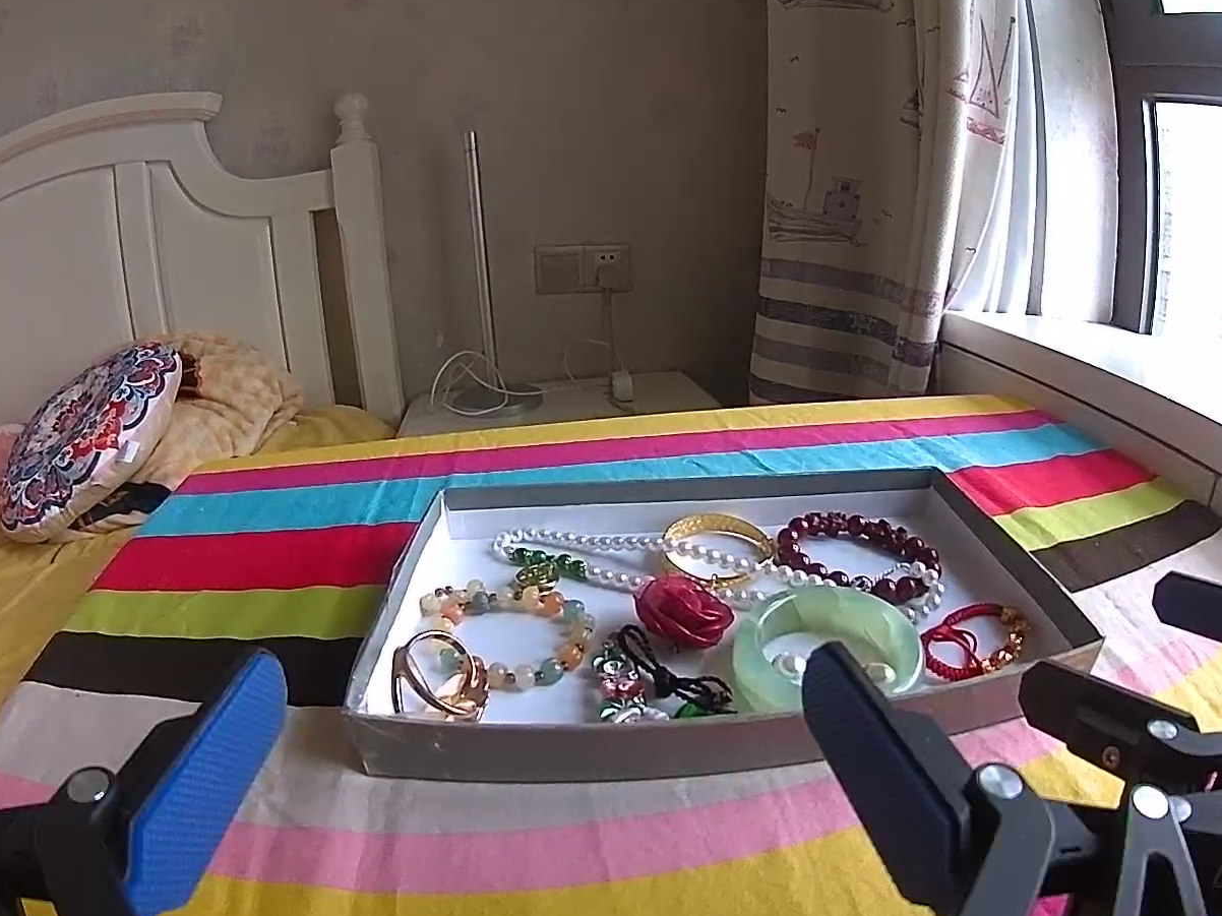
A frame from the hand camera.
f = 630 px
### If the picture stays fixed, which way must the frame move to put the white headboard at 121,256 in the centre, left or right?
left

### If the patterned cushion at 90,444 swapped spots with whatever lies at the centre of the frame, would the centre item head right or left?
left

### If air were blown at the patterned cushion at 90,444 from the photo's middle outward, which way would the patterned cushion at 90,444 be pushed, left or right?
left

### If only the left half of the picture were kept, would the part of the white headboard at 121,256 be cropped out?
no

